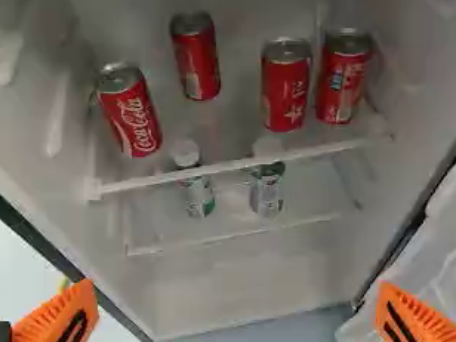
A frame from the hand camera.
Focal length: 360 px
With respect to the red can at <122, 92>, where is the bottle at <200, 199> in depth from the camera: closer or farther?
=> farther
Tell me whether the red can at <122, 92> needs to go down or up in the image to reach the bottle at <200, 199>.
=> down
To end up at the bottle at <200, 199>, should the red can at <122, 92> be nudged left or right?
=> right
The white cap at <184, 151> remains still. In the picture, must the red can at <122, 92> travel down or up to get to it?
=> down
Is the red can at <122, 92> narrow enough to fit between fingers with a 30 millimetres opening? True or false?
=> False.
